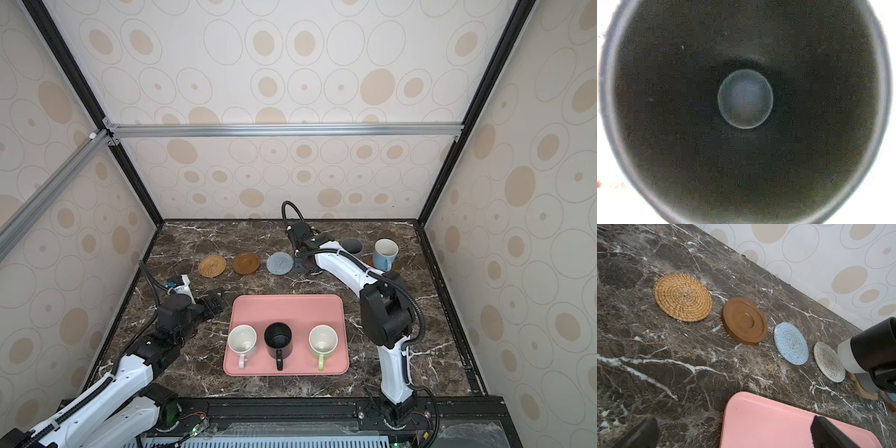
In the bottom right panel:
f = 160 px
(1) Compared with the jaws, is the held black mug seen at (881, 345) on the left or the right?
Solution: right
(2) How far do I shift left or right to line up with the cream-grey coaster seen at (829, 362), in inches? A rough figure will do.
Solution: It comes to 10 inches right.
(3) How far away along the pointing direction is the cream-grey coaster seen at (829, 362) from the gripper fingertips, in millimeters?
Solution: 273 millimeters more.
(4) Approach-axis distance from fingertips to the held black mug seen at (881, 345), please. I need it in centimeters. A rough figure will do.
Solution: Approx. 17 centimeters.
